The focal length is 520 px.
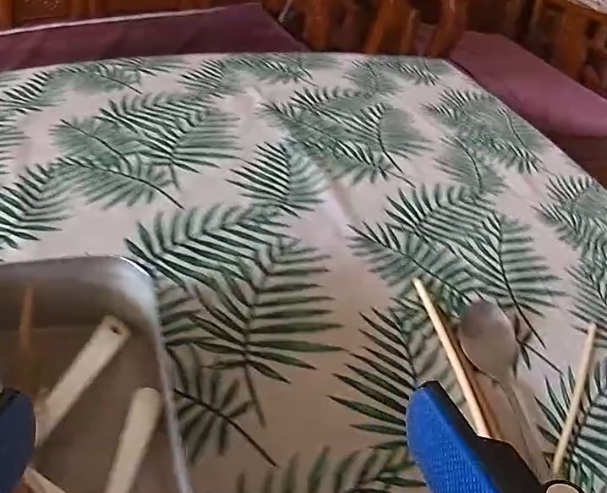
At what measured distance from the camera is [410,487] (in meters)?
0.242

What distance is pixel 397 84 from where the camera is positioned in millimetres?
655

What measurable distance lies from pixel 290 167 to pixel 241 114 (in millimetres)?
105

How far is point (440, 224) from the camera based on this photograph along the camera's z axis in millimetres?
424

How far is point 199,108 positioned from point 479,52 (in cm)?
92.6

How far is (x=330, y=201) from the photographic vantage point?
418mm

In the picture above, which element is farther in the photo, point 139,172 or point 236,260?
point 139,172

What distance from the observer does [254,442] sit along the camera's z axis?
0.817ft

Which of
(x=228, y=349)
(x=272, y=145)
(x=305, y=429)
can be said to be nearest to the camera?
(x=305, y=429)

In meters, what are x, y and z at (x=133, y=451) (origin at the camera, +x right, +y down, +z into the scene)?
(-0.077, 0.096, 0.220)

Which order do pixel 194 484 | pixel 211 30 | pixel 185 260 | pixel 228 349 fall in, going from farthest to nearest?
1. pixel 211 30
2. pixel 185 260
3. pixel 228 349
4. pixel 194 484

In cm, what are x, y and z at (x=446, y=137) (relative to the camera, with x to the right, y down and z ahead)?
(16.1, -11.9, 55.3)

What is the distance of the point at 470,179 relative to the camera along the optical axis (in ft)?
1.616

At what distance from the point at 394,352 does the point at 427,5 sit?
815 millimetres

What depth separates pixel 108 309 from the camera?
0.887 feet

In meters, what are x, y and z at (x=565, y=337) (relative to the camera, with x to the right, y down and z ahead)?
(0.194, 0.065, 0.344)

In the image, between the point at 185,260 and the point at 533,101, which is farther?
the point at 533,101

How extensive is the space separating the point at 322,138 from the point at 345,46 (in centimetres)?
51.2

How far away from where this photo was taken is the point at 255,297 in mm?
326

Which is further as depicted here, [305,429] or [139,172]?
[139,172]

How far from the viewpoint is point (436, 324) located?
330 millimetres

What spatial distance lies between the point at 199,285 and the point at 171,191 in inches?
4.15

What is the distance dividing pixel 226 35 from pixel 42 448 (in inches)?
38.02
